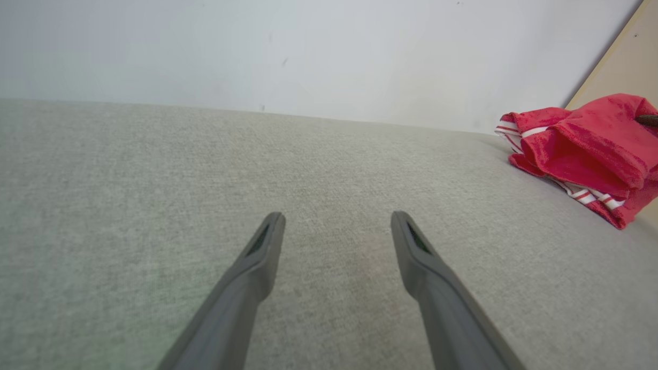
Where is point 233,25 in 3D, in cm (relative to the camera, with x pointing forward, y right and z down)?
(36.5, -13.8, -23.0)

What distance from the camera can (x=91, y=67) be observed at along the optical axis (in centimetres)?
34.2

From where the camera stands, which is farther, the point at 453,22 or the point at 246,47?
the point at 453,22

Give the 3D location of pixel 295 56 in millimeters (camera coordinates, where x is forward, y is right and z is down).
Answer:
(419, -55, -211)

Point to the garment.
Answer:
[582,150]

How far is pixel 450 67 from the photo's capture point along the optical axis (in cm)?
54.8

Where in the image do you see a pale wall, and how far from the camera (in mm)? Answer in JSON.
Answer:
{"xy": [310, 48], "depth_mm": 420}

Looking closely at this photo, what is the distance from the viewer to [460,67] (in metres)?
0.557

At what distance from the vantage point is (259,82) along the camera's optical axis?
1.388 feet

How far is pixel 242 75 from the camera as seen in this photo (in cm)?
40.7

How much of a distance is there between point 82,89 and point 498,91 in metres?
0.841

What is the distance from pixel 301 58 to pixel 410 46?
0.215 m

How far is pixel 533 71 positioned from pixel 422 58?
37.2cm

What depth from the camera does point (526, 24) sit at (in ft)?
1.803

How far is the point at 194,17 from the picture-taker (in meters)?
0.347

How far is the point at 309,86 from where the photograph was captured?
458 mm

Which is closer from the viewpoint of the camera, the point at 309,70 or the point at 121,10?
the point at 121,10

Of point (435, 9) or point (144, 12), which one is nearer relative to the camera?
point (144, 12)

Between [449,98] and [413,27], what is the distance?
0.681ft
